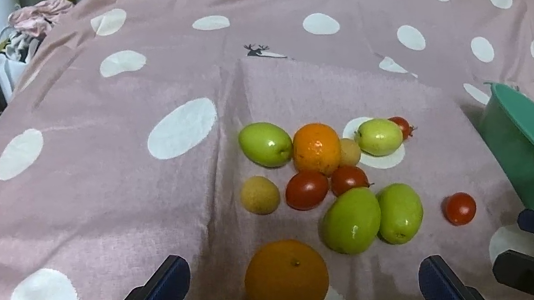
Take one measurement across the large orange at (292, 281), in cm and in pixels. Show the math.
Actual size ≈ 4.4 cm
Edges: (244, 281), (329, 281)
Size in the image = 329 − 244 = 85 px
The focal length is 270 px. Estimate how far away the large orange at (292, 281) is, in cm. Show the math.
Distance = focal length × actual size ÷ size in the image = 270 × 4.4 ÷ 85 = 14.0 cm
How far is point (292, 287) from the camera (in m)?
0.126
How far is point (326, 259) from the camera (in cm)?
18.2
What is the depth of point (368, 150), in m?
0.251
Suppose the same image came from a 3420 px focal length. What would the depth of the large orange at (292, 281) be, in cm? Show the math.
Distance = focal length × actual size ÷ size in the image = 3420 × 4.4 ÷ 85 = 177.0 cm
